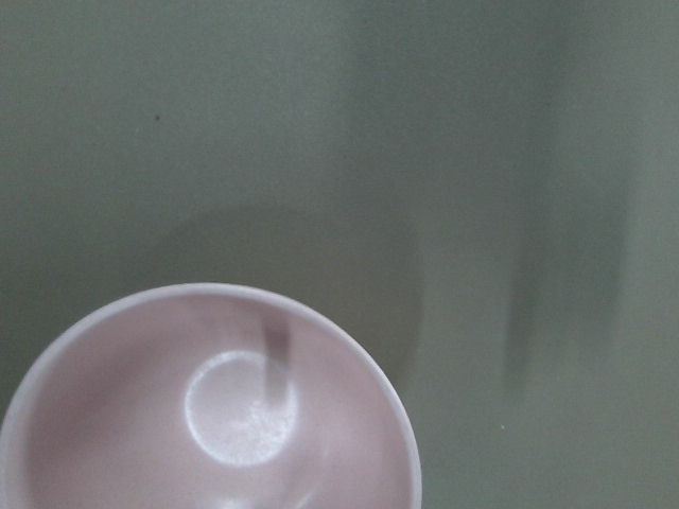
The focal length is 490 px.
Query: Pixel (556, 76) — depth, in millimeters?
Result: about 185 mm
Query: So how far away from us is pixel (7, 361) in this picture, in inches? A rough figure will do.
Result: about 8 in
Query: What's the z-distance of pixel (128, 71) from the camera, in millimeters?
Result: about 182 mm
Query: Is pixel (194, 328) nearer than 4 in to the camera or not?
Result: no
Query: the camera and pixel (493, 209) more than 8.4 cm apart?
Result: yes
